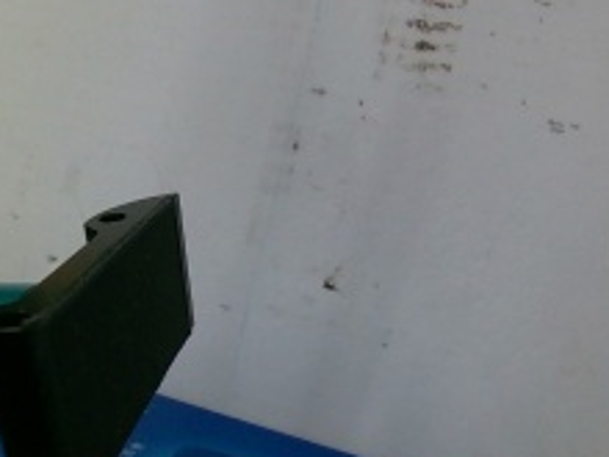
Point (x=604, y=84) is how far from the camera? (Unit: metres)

0.287

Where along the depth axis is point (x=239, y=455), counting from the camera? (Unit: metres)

0.291

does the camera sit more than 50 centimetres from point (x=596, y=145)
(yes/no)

no

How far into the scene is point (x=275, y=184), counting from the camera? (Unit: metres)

0.324

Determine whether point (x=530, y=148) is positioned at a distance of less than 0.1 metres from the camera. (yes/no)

no

